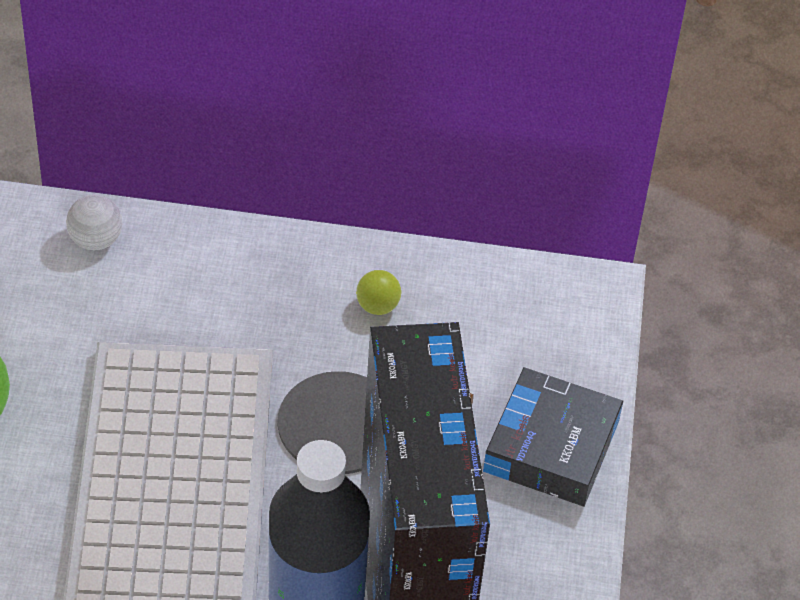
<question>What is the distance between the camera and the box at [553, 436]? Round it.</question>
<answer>Somewhere near 5 ft.</answer>
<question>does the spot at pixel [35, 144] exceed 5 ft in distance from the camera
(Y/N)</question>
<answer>Y</answer>
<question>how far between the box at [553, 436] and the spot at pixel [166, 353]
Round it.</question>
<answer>1 ft or so.</answer>
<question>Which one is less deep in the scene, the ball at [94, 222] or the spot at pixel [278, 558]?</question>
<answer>I'd say the spot at pixel [278, 558].</answer>
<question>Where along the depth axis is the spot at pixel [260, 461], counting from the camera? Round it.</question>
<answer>The spot at pixel [260, 461] sits about 5 ft away.</answer>
